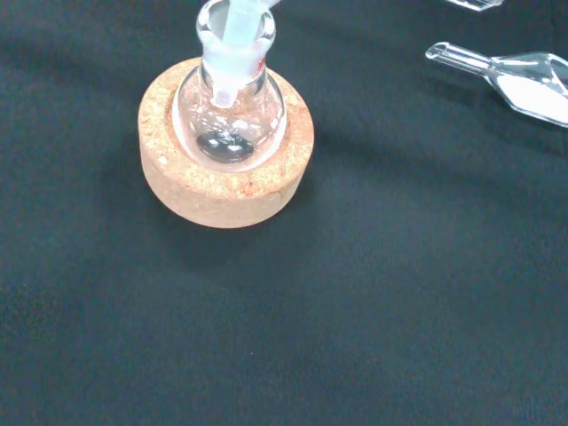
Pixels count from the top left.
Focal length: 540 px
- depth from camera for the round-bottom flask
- The round-bottom flask sits about 225 mm away.
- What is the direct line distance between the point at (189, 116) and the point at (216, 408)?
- My estimate is 120 mm.
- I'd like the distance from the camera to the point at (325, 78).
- I'd say 307 mm.
